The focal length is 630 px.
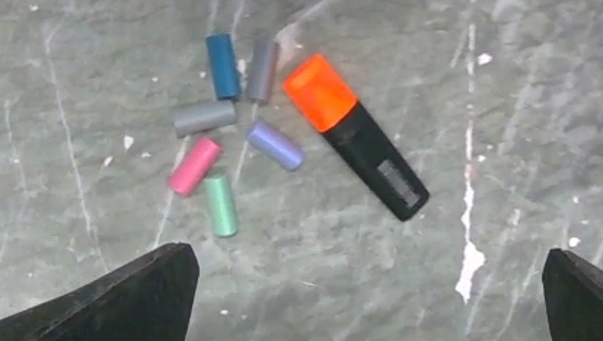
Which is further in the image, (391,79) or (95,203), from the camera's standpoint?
(391,79)

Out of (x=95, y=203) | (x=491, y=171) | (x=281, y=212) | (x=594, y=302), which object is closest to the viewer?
(x=594, y=302)

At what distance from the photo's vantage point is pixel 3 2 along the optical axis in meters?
0.302

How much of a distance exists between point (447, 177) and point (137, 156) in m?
0.175

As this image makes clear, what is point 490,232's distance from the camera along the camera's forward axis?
38.6 centimetres

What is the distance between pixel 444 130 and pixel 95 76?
0.626ft

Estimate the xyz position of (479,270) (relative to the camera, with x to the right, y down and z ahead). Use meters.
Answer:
(0.114, 0.064, 0.388)

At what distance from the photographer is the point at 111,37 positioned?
31.5cm

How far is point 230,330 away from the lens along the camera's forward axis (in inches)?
13.75

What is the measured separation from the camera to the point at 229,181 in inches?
13.34

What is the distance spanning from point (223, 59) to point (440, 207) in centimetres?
15.4

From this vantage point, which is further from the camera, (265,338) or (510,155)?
(510,155)

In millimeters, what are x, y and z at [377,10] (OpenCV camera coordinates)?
(43, -88, 348)

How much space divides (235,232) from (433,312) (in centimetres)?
13.7

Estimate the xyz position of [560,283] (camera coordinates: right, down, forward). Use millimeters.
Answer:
(54, 24, 126)

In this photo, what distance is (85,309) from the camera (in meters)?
0.105

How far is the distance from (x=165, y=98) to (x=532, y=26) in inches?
8.73

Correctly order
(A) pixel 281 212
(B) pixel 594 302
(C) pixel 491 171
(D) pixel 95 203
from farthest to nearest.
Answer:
(C) pixel 491 171
(A) pixel 281 212
(D) pixel 95 203
(B) pixel 594 302

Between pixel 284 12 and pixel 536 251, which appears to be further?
pixel 536 251

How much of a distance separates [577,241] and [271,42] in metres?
0.245

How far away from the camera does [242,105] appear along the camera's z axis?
1.102 ft

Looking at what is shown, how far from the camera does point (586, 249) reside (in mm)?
409

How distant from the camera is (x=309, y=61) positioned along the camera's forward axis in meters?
0.330
